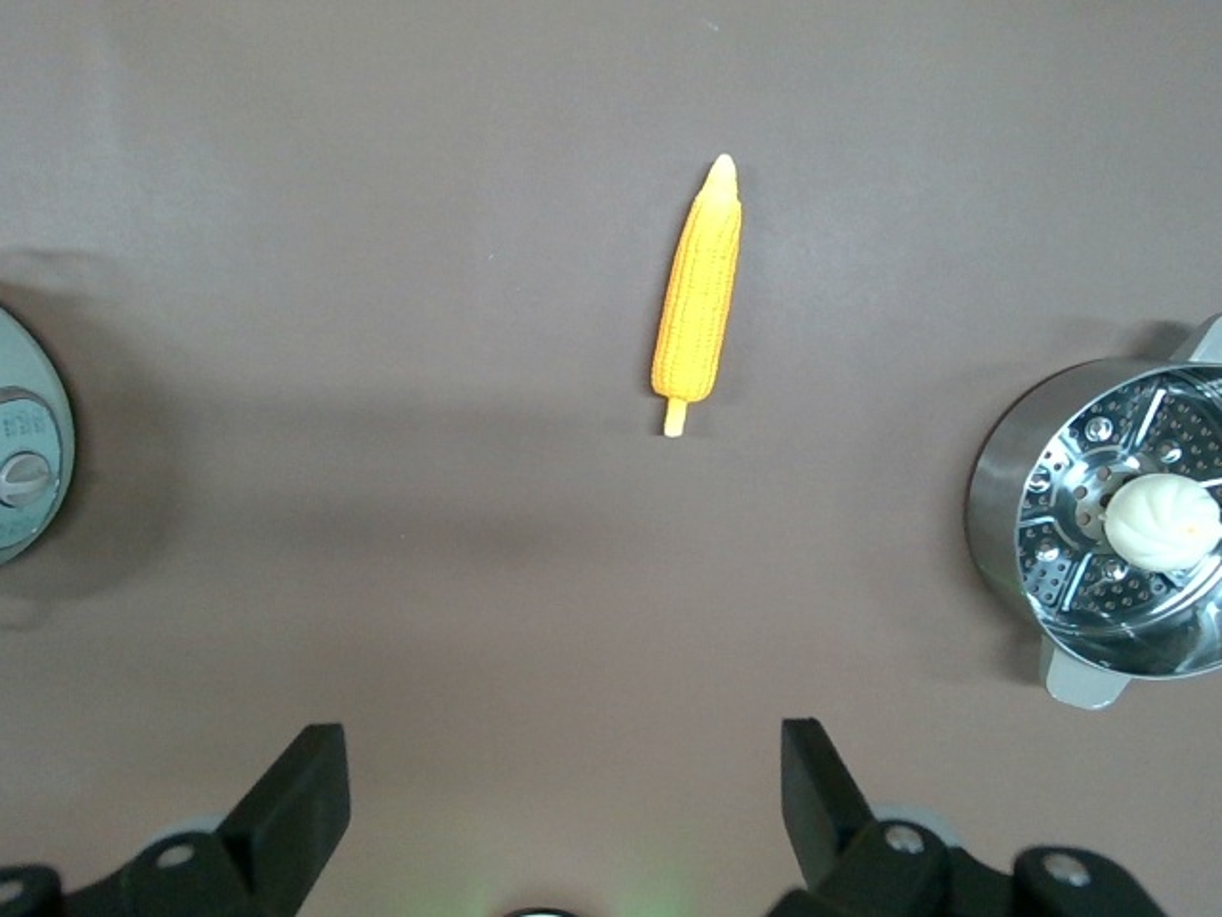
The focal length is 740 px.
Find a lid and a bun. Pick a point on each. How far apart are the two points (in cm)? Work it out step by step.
Lid: at (29, 469), depth ≈ 52.1 cm
Bun: at (1165, 516), depth ≈ 54.5 cm
Gap in the image plane ≈ 82.8 cm
Depth gap = 54.5 - 52.1 = 2.4 cm
Distance = √(gap in the image plane² + depth gap²) = √(82.8² + 2.4²) = 82.8 cm
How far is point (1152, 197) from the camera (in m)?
0.552
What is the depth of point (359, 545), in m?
0.615
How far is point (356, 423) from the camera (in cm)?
59.5
